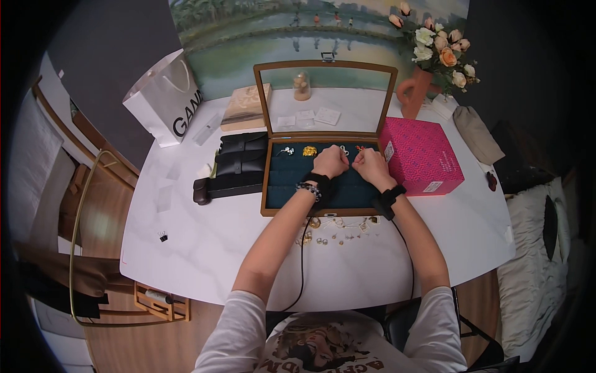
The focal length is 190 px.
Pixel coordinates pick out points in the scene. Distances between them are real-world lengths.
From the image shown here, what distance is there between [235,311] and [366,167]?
0.415m

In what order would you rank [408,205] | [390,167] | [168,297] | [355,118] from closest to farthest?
[408,205], [390,167], [355,118], [168,297]

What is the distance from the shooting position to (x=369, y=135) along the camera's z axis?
0.568m

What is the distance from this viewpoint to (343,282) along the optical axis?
0.416 m

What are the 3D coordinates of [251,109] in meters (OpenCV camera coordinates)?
(-0.181, -0.324, 0.649)

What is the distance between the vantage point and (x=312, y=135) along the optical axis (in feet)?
1.892

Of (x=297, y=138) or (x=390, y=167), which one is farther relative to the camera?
(x=297, y=138)

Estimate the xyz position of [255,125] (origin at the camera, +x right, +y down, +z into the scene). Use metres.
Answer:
(-0.157, -0.248, 0.630)

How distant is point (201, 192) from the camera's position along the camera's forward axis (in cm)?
50.6

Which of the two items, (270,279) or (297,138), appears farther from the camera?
(297,138)

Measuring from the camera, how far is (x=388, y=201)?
40.3 cm

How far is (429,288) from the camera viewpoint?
294 millimetres

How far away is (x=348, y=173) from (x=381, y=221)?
0.532 feet

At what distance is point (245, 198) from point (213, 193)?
99 mm

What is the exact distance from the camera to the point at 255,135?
565 mm

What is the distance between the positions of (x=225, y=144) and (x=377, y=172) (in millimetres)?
489

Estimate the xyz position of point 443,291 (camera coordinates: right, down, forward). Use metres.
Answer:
(0.282, 0.189, 0.258)

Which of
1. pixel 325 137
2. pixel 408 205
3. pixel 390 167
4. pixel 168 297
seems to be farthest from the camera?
pixel 168 297

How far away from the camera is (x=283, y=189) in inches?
20.45

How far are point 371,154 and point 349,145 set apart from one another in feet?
0.430

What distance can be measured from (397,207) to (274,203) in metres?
0.306

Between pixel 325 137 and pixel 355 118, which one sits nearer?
pixel 325 137

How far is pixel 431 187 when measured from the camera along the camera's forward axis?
1.424ft
